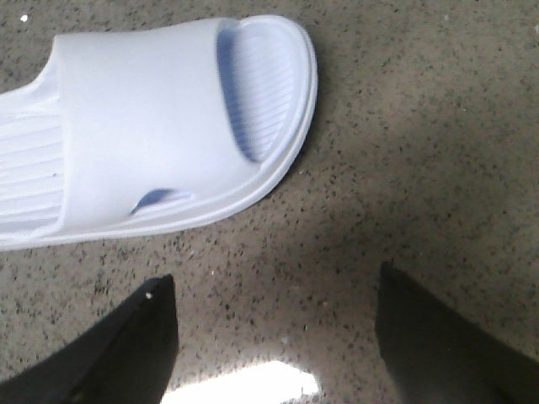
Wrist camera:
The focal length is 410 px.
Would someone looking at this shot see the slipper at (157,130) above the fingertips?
Yes.
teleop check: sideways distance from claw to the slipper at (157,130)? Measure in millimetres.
56 mm left, roughly.
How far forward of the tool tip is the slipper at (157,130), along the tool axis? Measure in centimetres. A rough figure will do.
10 cm more.
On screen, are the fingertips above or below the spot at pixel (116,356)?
In the photo, the fingertips are above the spot at pixel (116,356).
